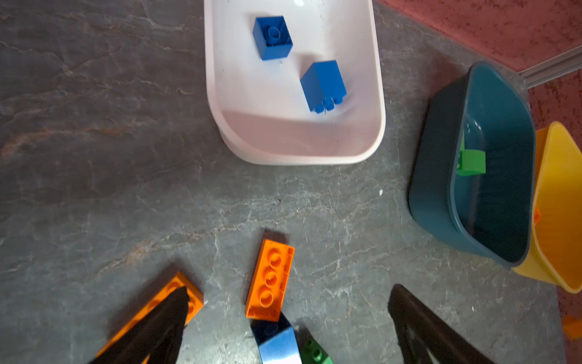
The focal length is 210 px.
**Question:** With the gripper held still, toward which side of the image should the blue lego located at <322, 82> be moved to come in line with it?
**Answer:** left

**Question:** To put the blue lego located at <322, 82> at the orange brick located at <275, 255>, which way in the frame must it move? Answer with up or down.
**Answer:** down

**Question:** In the camera frame, which vertical direction should the end effector take to reach the white bowl located at <271, 130>: down or up?
**Answer:** up

